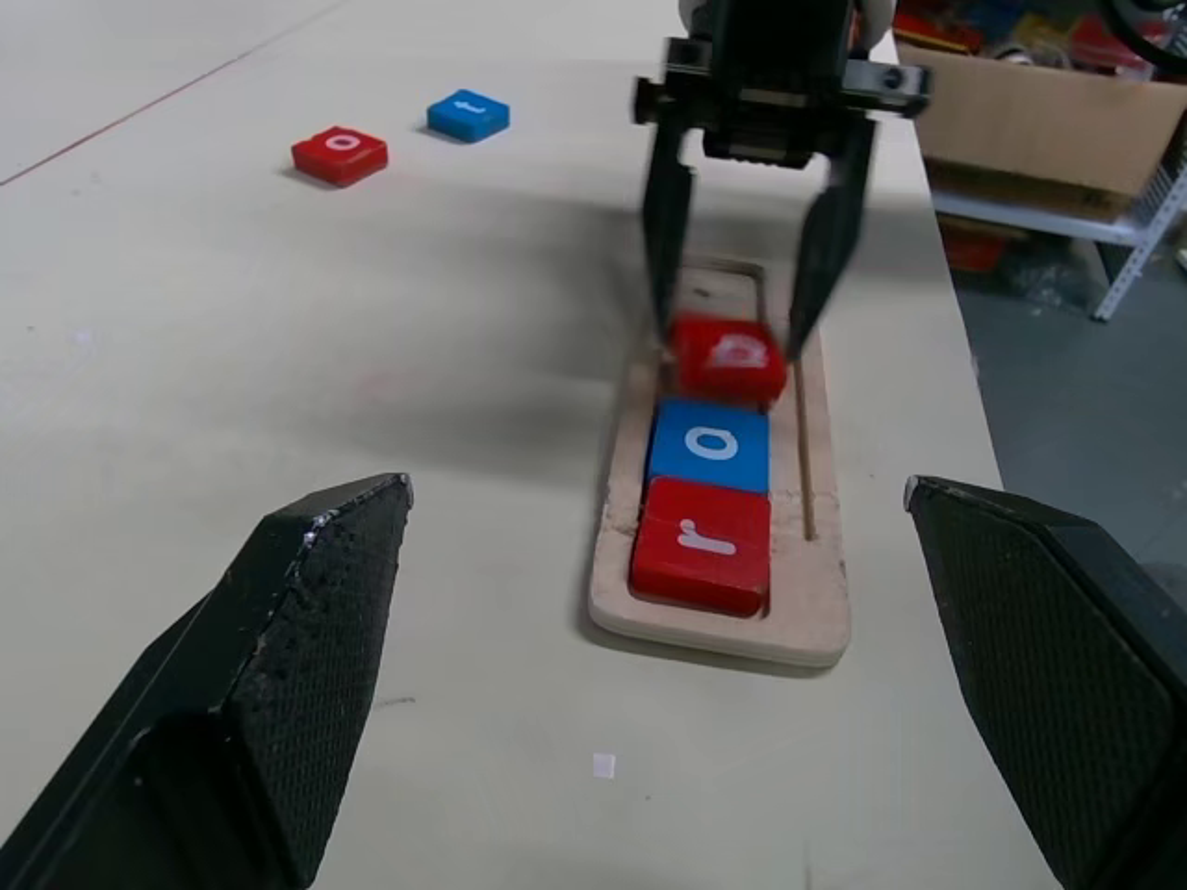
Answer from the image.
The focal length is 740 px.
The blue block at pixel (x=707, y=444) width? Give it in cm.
about 3.1 cm
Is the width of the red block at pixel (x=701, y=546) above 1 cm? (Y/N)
Y
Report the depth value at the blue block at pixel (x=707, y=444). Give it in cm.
about 20.0 cm
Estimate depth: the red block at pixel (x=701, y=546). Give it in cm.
about 17.3 cm
